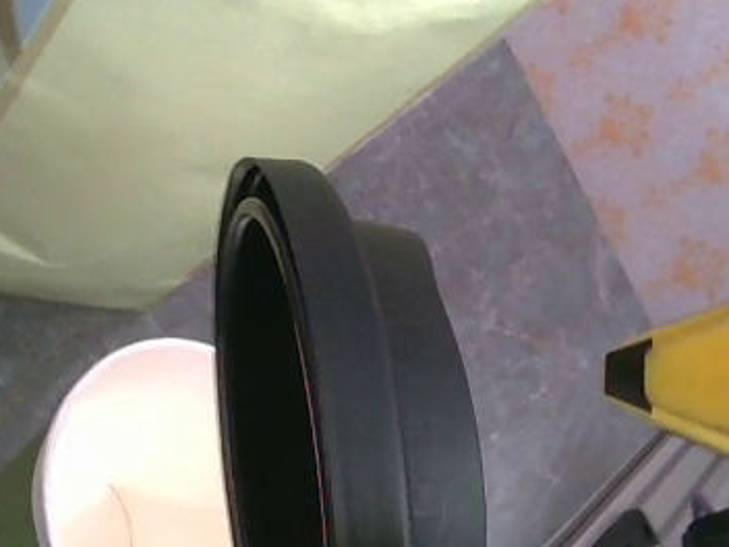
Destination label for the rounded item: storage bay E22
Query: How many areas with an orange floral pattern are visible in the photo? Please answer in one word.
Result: One
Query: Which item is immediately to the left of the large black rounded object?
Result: A pale pinkish-white round object
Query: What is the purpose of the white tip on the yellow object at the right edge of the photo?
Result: The tip of the yellow object is black, not white.
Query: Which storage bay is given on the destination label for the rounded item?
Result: The label gives storage bay E22.
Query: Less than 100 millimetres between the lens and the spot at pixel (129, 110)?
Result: No
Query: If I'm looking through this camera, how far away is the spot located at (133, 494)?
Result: About 318 millimetres
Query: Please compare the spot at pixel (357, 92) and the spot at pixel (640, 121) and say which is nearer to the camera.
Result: The spot at pixel (357, 92)
